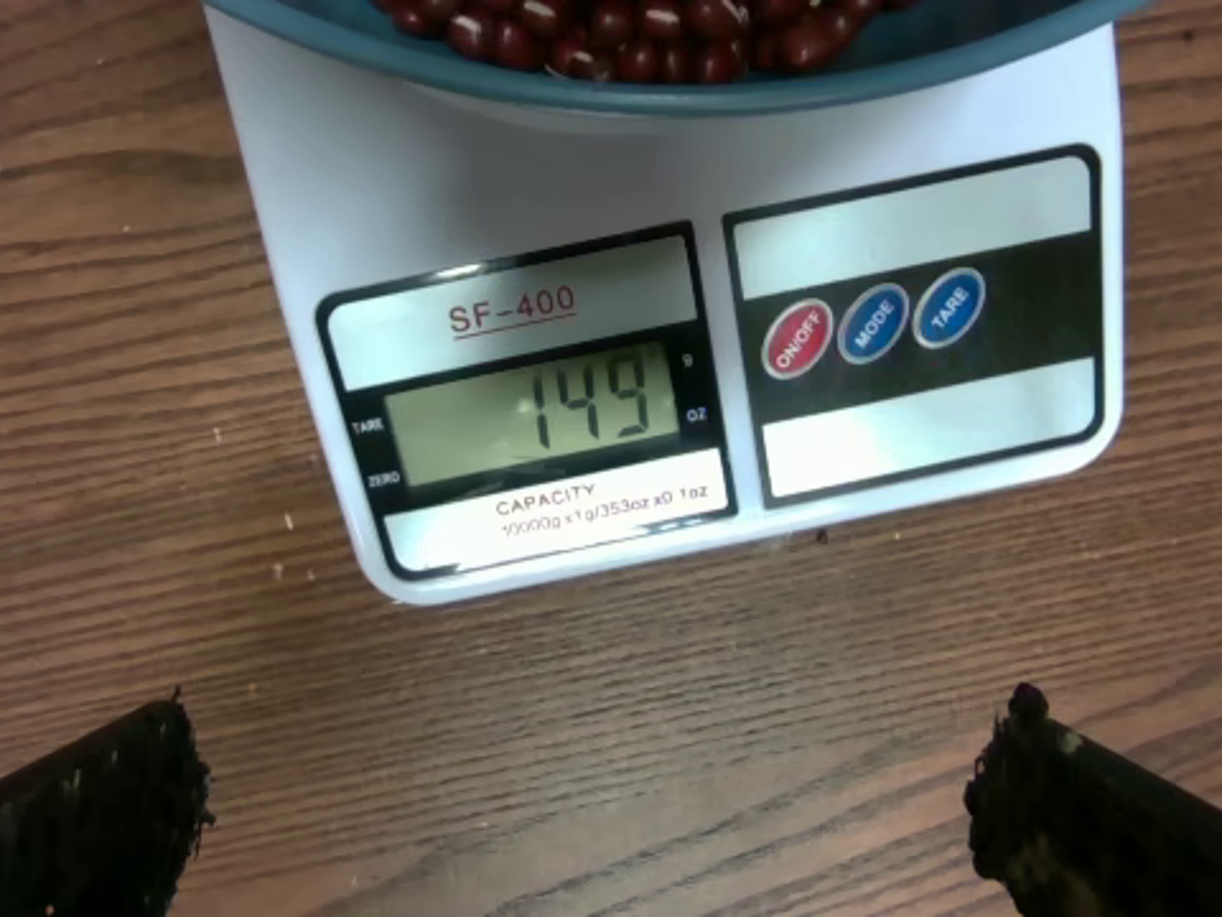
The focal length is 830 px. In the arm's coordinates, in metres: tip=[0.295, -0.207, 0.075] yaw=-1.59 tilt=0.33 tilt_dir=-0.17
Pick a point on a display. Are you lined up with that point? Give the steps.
Display: pixel (558, 408)
Spot straight below the gripper: (587, 584)
Error right in the image ≈ -0.005 m
Error up in the image ≈ 0.035 m
Image right, in the arm's axes = (cos(yaw), sin(yaw)) = (cos(-1.59), sin(-1.59)) = (-0.019, -1.000)
Image up, in the arm's axes = (-sin(yaw), cos(yaw)) = (1.000, -0.019)
Move = error right × image right + error up × image up = -0.005 × (-0.019, -1.000) + 0.035 × (1.000, -0.019) = (0.035, 0.004) m
Goal = tip + move = (0.295, -0.207) + (0.035, 0.004) = (0.330, -0.203) m
Distance to move = √(0.035² + 0.004²) = 0.035 m
Lined up (within 0.02 m)? 0.035 ≥ 0.02, so no
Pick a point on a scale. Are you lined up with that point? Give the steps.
Scale: pixel (675, 340)
Spot straight below the gripper: (587, 584)
Error right in the image ≈ 0.016 m
Error up in the image ≈ 0.047 m
Image right, in the arm's axes = (cos(yaw), sin(yaw)) = (cos(-1.59), sin(-1.59)) = (-0.019, -1.000)
Image up, in the arm's axes = (-sin(yaw), cos(yaw)) = (1.000, -0.019)
Move = error right × image right + error up × image up = 0.016 × (-0.019, -1.000) + 0.047 × (1.000, -0.019) = (0.047, -0.017) m
Goal = tip + move = (0.295, -0.207) + (0.047, -0.017) = (0.342, -0.224) m
Distance to move = √(0.047² + (-0.017)²) = 0.050 m
Lined up (within 0.02 m)? 0.050 ≥ 0.02, so no
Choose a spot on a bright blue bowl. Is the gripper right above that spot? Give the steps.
Bright blue bowl: pixel (907, 36)
Spot straight below the gripper: (587, 584)
Error right in the image ≈ 0.038 m
Error up in the image ≈ 0.085 m
Image right, in the arm's axes = (cos(yaw), sin(yaw)) = (cos(-1.59), sin(-1.59)) = (-0.019, -1.000)
Image up, in the arm's axes = (-sin(yaw), cos(yaw)) = (1.000, -0.019)
Move = error right × image right + error up × image up = 0.038 × (-0.019, -1.000) + 0.085 × (1.000, -0.019) = (0.084, -0.040) m
Goal = tip + move = (0.295, -0.207) + (0.084, -0.040) = (0.379, -0.247) m
Distance to move = √(0.084² + (-0.040)²) = 0.093 m
Lined up (within 0.02 m)? 0.093 ≥ 0.02, so no
